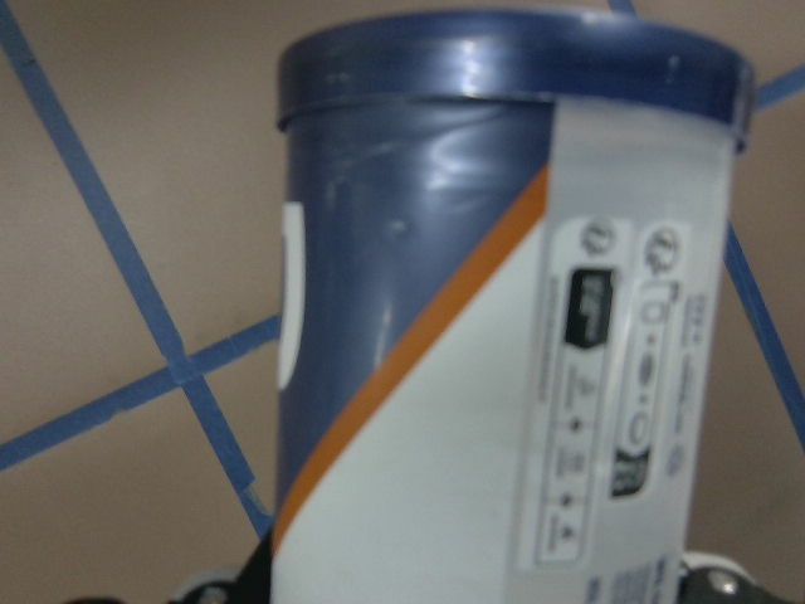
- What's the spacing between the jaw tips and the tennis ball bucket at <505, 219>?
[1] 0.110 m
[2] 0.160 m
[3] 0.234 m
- [1] 0.110 m
